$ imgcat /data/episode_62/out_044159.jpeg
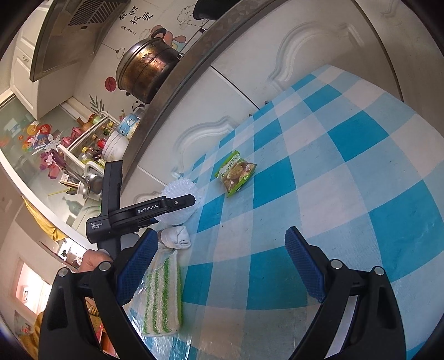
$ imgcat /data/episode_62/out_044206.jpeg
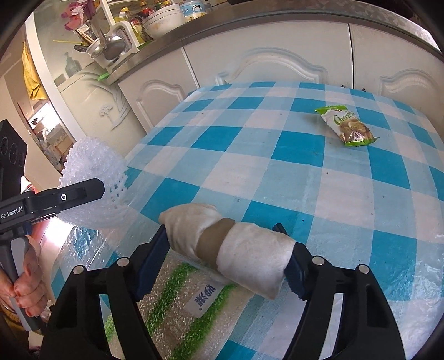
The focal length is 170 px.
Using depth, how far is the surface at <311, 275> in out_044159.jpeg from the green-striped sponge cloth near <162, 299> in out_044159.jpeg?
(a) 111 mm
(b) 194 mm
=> b
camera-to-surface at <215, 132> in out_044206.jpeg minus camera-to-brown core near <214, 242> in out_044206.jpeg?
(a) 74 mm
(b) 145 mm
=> b
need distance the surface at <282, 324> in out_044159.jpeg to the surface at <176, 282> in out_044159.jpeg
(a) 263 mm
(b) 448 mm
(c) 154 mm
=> c
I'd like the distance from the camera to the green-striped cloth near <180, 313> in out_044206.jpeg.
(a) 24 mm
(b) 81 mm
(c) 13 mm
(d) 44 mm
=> b
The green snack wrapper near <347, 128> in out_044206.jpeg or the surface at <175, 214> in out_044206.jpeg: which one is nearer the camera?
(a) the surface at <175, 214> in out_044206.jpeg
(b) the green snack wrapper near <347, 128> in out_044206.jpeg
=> a
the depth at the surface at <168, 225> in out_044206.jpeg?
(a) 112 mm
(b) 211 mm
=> a
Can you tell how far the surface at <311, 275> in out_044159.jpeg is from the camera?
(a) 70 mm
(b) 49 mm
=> a
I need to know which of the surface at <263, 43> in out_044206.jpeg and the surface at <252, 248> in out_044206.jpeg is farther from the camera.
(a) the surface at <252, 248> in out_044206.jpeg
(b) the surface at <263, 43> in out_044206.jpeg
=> b
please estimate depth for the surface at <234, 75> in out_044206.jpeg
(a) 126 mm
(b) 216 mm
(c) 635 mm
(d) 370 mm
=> d
